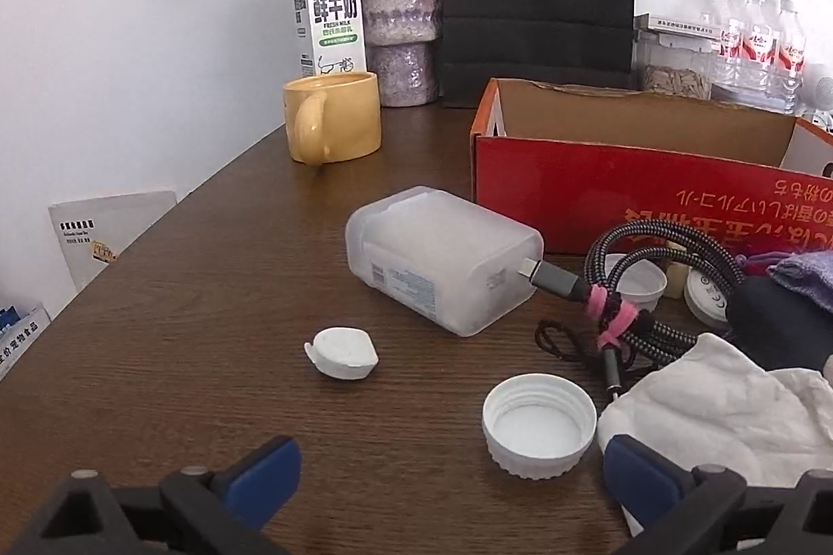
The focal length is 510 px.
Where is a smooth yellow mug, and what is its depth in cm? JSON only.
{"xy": [333, 111], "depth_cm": 42.9}
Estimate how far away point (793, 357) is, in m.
0.161
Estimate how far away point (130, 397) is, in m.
0.205
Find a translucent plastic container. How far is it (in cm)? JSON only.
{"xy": [439, 253], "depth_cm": 22.6}
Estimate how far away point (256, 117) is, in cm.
78.9
